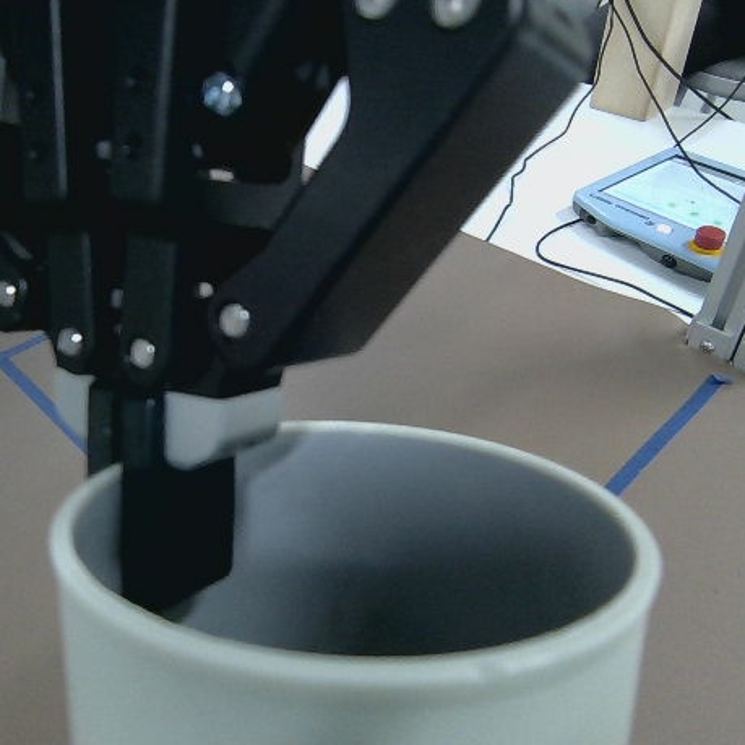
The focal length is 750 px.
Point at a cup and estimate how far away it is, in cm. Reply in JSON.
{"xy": [432, 586], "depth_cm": 14.5}
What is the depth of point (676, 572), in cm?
41.2
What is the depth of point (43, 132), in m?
0.13
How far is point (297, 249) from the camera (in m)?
0.11
